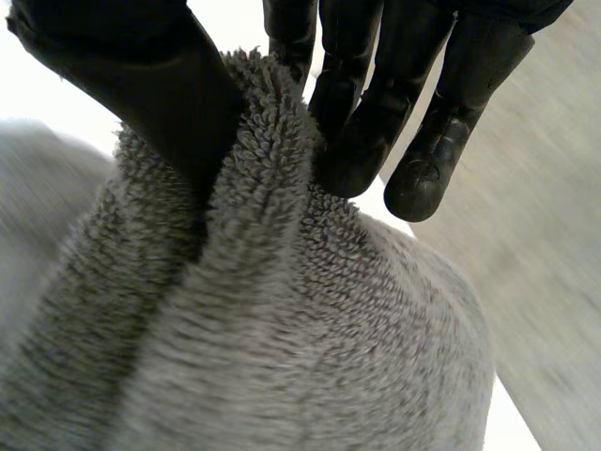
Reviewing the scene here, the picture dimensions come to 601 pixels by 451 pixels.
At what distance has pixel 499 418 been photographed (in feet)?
1.592

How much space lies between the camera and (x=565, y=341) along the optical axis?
52.8 centimetres

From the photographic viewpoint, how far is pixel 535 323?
554 mm

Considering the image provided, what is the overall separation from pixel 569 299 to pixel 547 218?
0.407 feet

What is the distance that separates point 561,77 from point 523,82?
5.3cm

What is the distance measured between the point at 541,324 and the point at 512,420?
0.145m

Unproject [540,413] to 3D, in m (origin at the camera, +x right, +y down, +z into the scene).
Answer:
(0.352, 0.277, 0.530)

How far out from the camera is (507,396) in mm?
547

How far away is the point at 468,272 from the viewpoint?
24.82 inches

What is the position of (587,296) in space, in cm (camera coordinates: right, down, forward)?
(41.4, 10.6, 52.2)

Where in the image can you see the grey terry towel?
(282,319)

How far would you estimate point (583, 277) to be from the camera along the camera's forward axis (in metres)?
0.528

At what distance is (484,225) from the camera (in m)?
0.628

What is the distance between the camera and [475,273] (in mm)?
622

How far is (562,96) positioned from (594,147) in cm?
9.9
